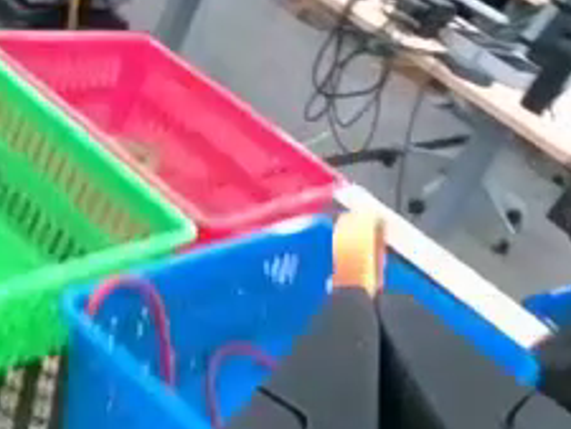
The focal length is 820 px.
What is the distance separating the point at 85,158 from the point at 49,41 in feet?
0.326

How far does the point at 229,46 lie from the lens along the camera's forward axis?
367.8cm

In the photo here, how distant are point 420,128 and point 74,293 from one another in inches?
139.18

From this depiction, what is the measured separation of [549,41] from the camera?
2604 mm

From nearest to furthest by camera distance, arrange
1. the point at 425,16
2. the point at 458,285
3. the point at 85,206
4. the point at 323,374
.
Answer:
the point at 323,374
the point at 85,206
the point at 458,285
the point at 425,16

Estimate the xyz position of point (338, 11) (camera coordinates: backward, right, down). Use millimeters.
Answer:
(-2023, 132, -504)

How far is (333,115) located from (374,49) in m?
1.454

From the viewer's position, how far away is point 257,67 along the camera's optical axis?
361.0cm

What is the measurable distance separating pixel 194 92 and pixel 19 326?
0.213 meters

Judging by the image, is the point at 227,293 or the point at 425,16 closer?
the point at 227,293

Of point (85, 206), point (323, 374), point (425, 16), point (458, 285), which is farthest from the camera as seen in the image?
point (425, 16)

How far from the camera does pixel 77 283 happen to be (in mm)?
256

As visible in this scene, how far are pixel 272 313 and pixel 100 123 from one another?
0.537ft

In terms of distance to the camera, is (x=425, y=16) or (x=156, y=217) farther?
(x=425, y=16)

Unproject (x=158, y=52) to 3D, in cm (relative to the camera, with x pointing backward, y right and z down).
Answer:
(-44.9, -6.9, -8.9)

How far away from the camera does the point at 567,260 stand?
3.324m

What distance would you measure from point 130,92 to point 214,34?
3369 millimetres

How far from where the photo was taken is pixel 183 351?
31.2 centimetres

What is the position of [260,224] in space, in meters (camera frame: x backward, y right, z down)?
(-0.337, -0.010, 0.004)

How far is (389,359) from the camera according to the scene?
8.5cm

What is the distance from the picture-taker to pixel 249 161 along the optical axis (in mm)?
425

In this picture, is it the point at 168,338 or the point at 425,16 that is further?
the point at 425,16

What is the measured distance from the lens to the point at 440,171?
3.432m
